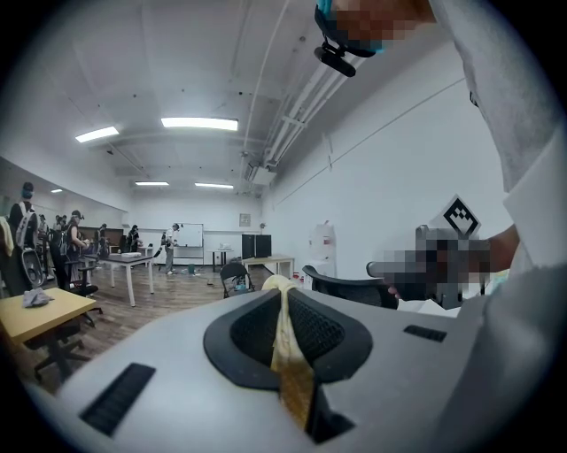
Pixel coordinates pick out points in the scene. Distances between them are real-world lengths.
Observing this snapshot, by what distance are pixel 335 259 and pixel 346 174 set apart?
106.5 centimetres

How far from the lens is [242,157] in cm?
272.9

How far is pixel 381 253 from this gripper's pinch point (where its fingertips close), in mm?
1315

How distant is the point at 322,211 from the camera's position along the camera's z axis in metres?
1.89

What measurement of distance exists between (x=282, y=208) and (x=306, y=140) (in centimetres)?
172.2

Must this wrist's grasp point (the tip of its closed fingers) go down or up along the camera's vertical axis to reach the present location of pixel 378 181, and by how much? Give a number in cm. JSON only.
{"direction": "up", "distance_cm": 45.7}

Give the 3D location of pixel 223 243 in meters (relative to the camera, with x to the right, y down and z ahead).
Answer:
(-2.220, 0.736, 4.766)

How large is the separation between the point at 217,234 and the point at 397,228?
5.55 meters

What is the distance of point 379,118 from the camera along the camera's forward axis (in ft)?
3.18

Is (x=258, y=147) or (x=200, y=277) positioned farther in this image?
(x=200, y=277)

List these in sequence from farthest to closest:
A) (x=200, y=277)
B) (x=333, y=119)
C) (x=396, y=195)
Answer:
(x=200, y=277) → (x=333, y=119) → (x=396, y=195)

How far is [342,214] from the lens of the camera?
5.062ft

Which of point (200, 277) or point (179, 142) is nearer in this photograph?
point (179, 142)

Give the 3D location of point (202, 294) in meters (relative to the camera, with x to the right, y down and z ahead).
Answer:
(-1.684, 1.472, 2.378)

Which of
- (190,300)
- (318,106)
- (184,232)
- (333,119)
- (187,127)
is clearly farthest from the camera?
(184,232)

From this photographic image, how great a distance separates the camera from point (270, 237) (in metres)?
2.88

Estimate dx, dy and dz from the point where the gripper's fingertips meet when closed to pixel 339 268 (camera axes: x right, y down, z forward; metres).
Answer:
(0.690, 0.493, 1.421)

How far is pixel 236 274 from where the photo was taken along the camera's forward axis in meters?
1.79

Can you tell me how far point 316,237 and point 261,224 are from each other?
5.614 ft

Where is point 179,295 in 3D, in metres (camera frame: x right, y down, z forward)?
(-2.074, 1.445, 2.105)

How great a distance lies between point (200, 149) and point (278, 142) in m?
2.42

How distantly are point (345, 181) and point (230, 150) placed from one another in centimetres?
318.7

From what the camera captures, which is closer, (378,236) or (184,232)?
(378,236)

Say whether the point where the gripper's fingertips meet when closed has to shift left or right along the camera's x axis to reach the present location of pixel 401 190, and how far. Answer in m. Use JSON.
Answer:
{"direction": "right", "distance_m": 0.976}

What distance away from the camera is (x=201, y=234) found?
4.83m

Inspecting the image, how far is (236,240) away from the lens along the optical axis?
538.4cm

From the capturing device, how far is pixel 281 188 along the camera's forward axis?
3548 millimetres
